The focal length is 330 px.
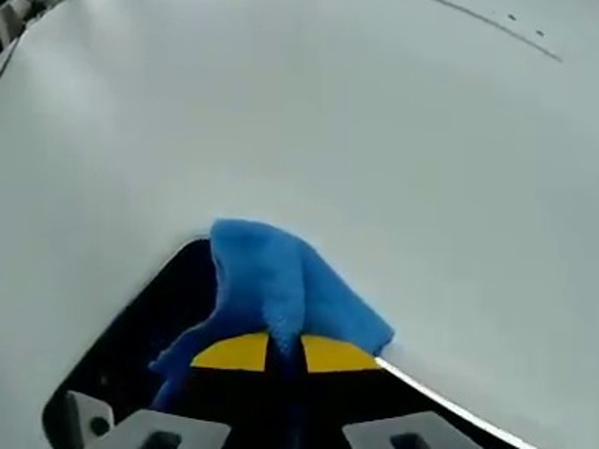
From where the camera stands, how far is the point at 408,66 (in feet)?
0.67

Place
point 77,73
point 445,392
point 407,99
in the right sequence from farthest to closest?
point 77,73, point 407,99, point 445,392

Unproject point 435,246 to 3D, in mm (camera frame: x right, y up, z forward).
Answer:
(67, -12, 151)

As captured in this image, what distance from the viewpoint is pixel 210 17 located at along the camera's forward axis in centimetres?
25.7

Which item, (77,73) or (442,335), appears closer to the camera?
(442,335)

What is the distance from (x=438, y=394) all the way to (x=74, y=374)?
177 millimetres

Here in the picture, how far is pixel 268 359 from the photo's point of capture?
97 mm

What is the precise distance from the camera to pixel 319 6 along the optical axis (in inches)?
9.73

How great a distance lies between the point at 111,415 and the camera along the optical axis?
0.12 meters

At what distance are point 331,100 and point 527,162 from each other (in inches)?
5.26

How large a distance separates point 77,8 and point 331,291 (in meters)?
0.56

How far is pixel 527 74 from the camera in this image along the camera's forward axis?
0.20 metres

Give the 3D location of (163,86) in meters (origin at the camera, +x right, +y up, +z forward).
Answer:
(-0.103, 0.104, 0.217)

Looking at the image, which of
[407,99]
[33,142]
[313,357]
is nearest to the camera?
[313,357]

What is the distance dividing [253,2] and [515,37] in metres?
0.26

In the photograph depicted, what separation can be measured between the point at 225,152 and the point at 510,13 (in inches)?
13.07

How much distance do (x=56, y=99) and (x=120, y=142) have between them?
13.3 centimetres

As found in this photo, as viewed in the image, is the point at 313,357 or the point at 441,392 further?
the point at 441,392

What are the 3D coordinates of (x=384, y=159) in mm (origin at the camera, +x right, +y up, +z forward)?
(47, 35, 174)

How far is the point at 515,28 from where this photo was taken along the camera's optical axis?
0.23 metres

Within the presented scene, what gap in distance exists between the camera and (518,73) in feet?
0.65

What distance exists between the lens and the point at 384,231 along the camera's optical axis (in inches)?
6.17

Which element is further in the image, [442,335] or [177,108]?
[177,108]
